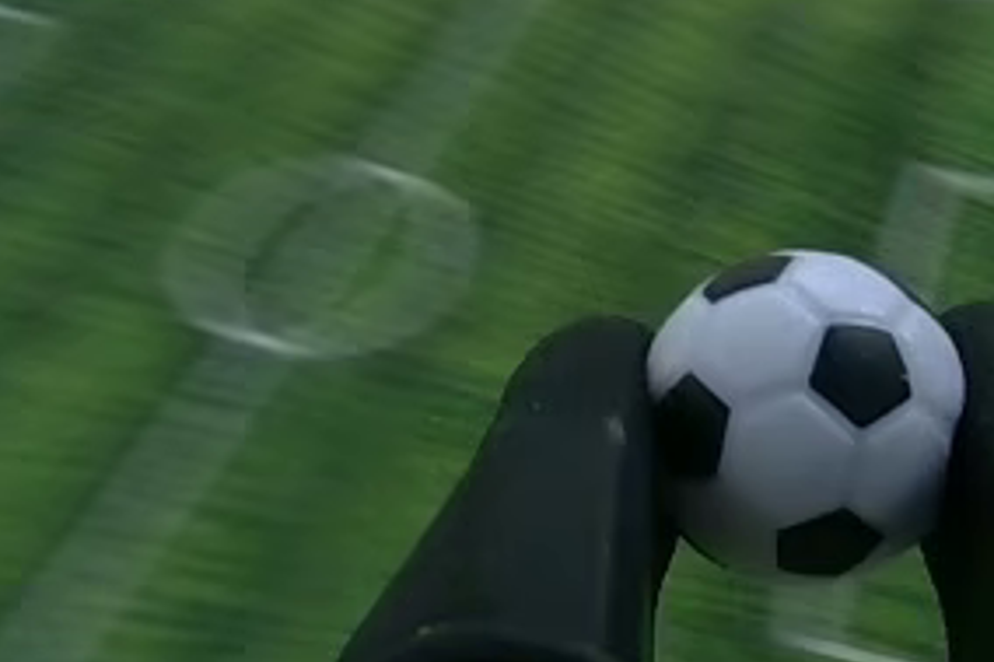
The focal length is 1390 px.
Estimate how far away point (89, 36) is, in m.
0.231
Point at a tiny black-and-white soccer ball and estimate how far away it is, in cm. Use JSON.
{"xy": [796, 408], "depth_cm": 8.4}
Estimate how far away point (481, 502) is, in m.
0.073
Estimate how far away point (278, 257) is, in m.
0.187
